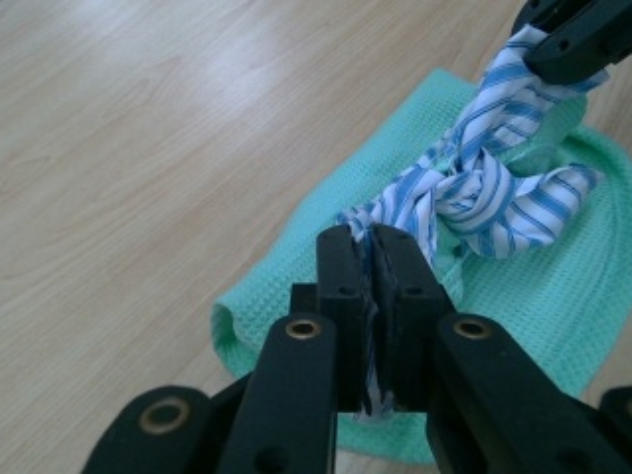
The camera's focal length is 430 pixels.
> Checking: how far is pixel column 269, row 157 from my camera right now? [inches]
8.6 in.
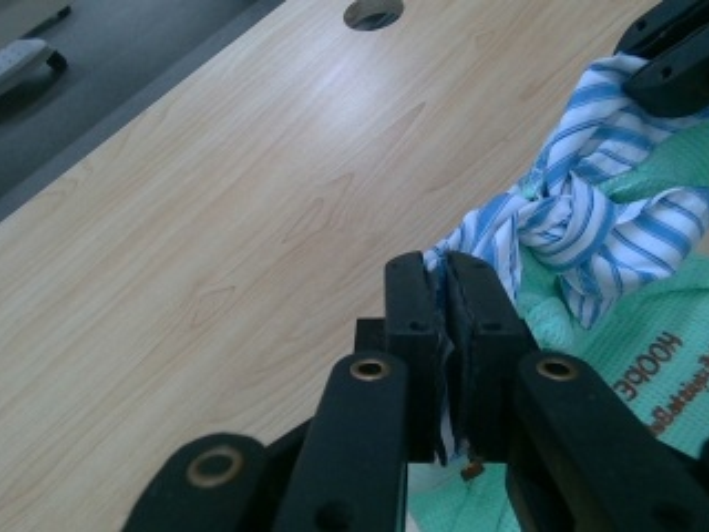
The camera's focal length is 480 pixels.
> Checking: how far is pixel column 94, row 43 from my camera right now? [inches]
59.7 in.
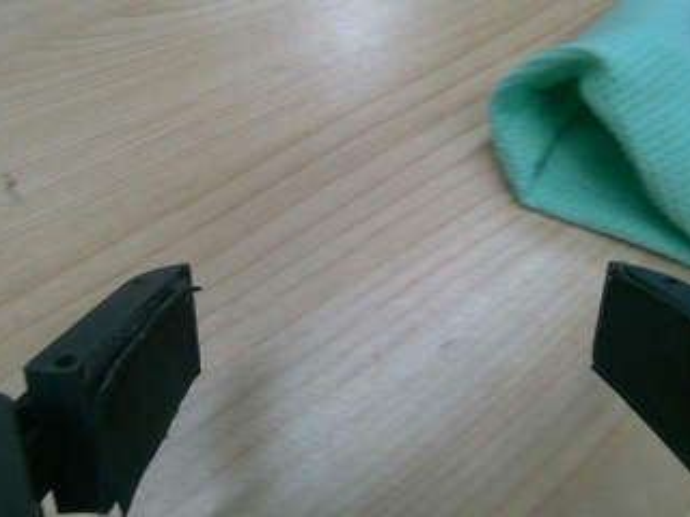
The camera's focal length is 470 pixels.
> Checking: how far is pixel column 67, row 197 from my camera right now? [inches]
5.9 in.
